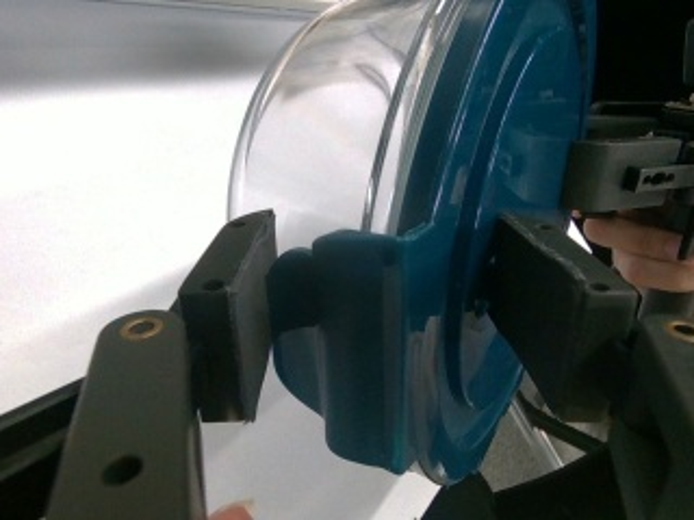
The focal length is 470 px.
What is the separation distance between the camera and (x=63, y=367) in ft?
0.520

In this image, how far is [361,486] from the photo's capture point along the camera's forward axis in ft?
0.703

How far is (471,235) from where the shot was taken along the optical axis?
0.329 feet

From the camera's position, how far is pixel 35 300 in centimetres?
16.1

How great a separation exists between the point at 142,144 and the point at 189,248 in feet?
0.172

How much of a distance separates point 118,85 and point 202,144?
44 mm

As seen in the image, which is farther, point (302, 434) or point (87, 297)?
point (302, 434)

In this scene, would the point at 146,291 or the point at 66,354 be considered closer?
the point at 66,354

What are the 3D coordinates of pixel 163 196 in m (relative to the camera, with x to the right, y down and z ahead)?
(-0.081, -0.028, 0.208)

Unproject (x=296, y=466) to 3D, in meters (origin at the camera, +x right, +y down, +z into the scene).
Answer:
(-0.021, 0.087, 0.198)

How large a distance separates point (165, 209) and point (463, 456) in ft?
0.508

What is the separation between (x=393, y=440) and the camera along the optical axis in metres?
0.097

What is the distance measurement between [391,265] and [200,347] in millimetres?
36

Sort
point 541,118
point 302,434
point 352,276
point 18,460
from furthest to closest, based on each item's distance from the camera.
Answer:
point 302,434
point 541,118
point 352,276
point 18,460

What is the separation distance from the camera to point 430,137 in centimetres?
9.3

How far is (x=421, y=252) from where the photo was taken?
9.0cm

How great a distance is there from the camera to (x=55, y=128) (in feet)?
0.617

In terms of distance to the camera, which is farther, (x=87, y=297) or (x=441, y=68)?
(x=87, y=297)

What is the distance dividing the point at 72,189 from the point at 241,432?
117 millimetres

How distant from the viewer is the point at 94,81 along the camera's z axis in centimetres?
20.7

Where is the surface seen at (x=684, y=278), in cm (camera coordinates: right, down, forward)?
(16.1, 0.9, 22.0)

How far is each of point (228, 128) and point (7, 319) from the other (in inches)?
5.43

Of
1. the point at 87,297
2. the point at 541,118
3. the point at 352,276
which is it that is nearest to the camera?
the point at 352,276
